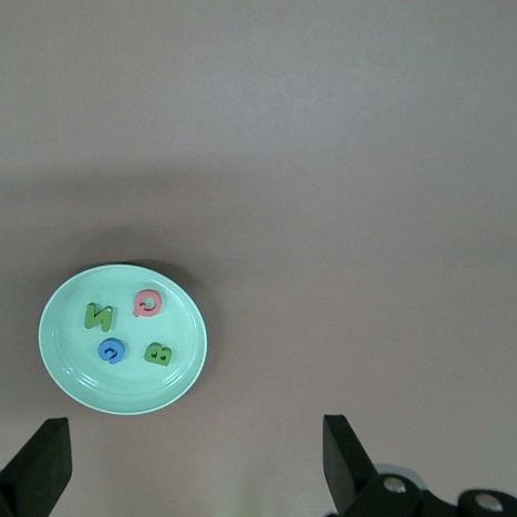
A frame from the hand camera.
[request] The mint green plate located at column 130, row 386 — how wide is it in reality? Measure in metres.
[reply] The estimated width of the mint green plate located at column 130, row 386 is 0.20 metres.
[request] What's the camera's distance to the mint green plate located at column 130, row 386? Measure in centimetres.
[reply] Measured from the camera, the mint green plate located at column 130, row 386 is 55 centimetres away.
